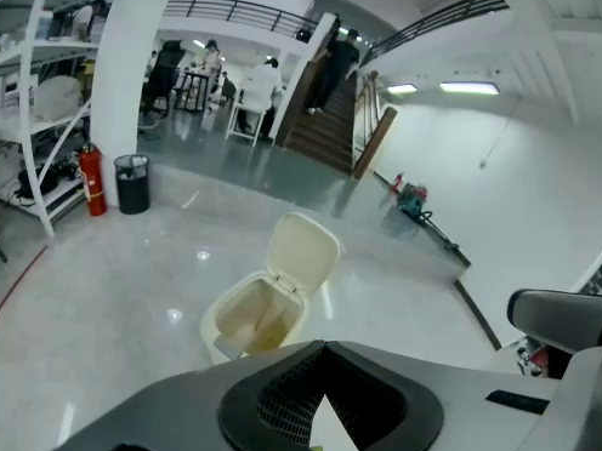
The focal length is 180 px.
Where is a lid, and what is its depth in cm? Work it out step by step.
Pixel: (304, 252)
Edge pixels: (273, 235), (331, 271)
Span in the image = sqrt((331 - 273)^2 + (271 - 235)^2) = 68 px
Actual span ≈ 18.1 cm
Distance from the camera = focal length * actual span / span in the image = 180 * 18.1 / 68 = 47.9 cm
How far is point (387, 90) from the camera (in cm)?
381.7
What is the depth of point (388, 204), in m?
2.540
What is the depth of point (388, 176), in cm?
405.1
